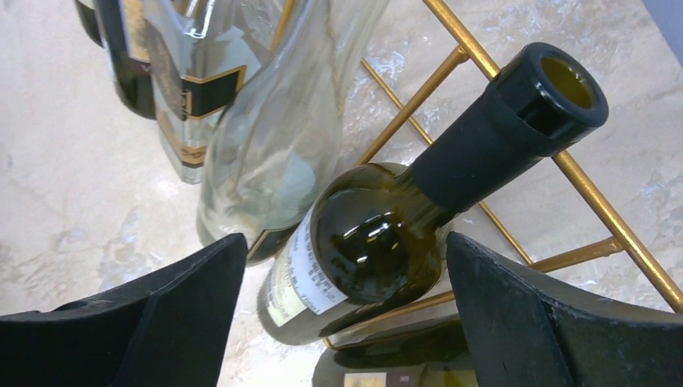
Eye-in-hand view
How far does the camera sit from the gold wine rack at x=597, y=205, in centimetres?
11.6
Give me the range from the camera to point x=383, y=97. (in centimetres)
33.9
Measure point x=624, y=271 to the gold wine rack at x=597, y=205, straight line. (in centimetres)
24.5
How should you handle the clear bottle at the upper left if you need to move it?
Grip it gently but securely and lift it slowly, so it doesn't slip or knock against the bottles beside it.
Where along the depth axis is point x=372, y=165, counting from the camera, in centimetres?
16.8
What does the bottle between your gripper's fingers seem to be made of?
It seems to be made of dark green glass.
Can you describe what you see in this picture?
Your two black gripper fingers are on either side of a dark bottle, with several other glass bottles and a gold-coloured metal rack around it on a pale, mottled surface.
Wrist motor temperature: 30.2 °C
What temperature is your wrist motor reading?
My wrist motor is reading 30.2 °C.
